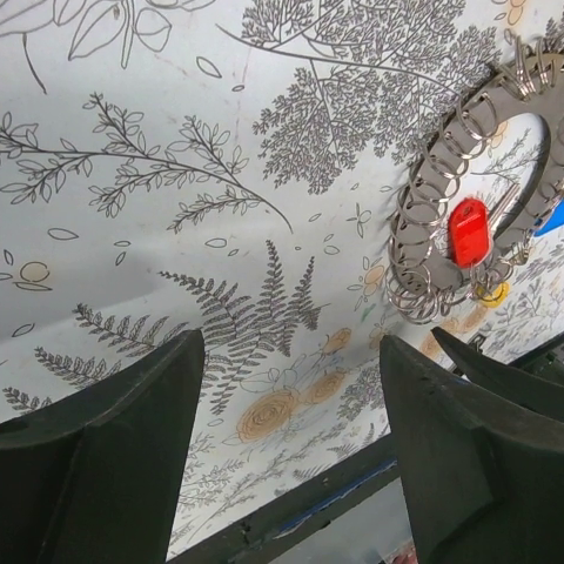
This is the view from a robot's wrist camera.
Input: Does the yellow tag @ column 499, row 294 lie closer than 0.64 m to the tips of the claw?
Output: Yes.
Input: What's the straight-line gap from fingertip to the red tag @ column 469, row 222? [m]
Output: 0.150 m.
